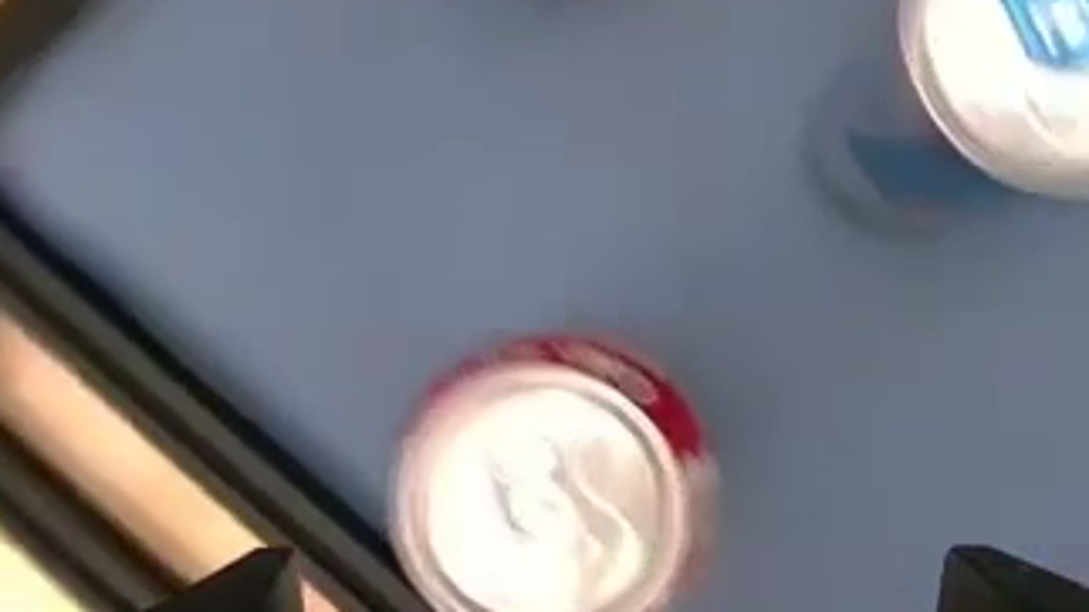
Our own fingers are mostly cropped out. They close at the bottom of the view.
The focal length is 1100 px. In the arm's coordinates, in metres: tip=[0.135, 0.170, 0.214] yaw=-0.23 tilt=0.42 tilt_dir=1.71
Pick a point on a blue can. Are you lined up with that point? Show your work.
Blue can: pixel (1053, 35)
Spot straight below the gripper: (662, 526)
Gap right in the image ~ 0.066 m
Gap up in the image ~ 0.083 m
Image right, in the arm's axes = (cos(yaw), sin(yaw)) = (cos(-0.23), sin(-0.23)) = (0.974, -0.228)
Image up, in the arm's axes = (-sin(yaw), cos(yaw)) = (0.228, 0.974)
Move = gap right * image right + gap up * image up = 0.066 * (0.974, -0.228) + 0.083 * (0.228, 0.974) = (0.083, 0.066) m
Target = tip + move = (0.135, 0.170) + (0.083, 0.066) = (0.218, 0.236) m
Distance to move = sqrt(0.083**2 + 0.066**2) = 0.106 m
Lined up (within 0.02 m)? 0.106 >= 0.02, so no
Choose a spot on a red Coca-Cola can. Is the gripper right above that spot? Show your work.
Red Coca-Cola can: pixel (539, 491)
Spot straight below the gripper: (662, 526)
Gap right in the image ~ -0.024 m
Gap up in the image ~ 0.006 m
Image right, in the arm's axes = (cos(yaw), sin(yaw)) = (cos(-0.23), sin(-0.23)) = (0.974, -0.228)
Image up, in the arm's axes = (-sin(yaw), cos(yaw)) = (0.228, 0.974)
Move = gap right * image right + gap up * image up = -0.024 * (0.974, -0.228) + 0.006 * (0.228, 0.974) = (-0.022, 0.011) m
Target = tip + move = (0.135, 0.170) + (-0.022, 0.011) = (0.113, 0.181) m
Distance to move = sqrt((-0.022)**2 + 0.011**2) = 0.025 m
Lined up (within 0.02 m)? 0.025 >= 0.02, so no
